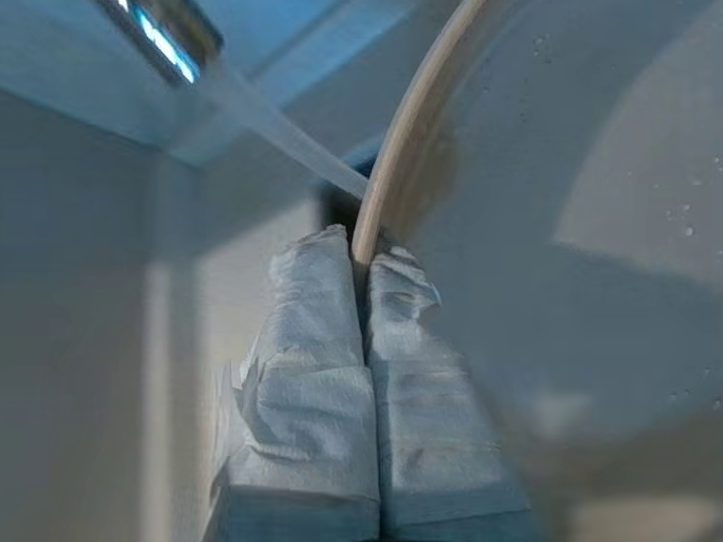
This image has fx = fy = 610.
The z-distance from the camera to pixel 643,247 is 156 millimetres.
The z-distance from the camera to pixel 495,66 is 122 millimetres.
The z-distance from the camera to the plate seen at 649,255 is 157 millimetres.
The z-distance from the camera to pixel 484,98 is 124 millimetres.
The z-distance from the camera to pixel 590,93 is 135 millimetres.
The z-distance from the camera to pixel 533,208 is 141 millimetres.
